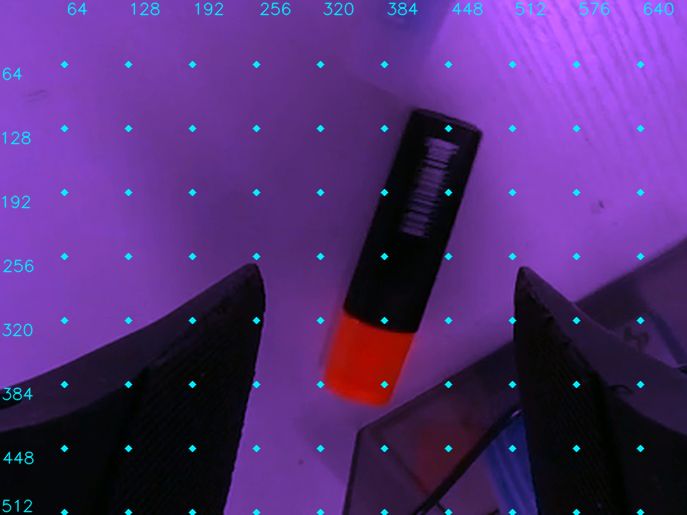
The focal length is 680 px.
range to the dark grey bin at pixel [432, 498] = 20 cm.
